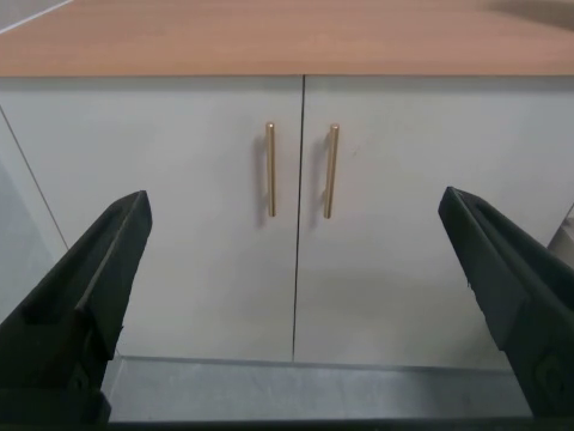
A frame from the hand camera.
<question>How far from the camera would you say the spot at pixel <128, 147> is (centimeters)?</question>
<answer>It's 53 cm away.</answer>
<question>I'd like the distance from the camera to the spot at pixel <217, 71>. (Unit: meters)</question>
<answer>0.45 m or so.</answer>
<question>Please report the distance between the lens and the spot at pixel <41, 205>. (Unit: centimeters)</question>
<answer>Roughly 60 cm from the viewpoint.</answer>
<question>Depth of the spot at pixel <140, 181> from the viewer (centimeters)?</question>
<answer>57 cm or so.</answer>
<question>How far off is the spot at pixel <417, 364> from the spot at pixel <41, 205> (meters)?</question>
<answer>About 0.82 m.</answer>
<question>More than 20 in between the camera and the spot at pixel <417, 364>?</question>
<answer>Yes.</answer>
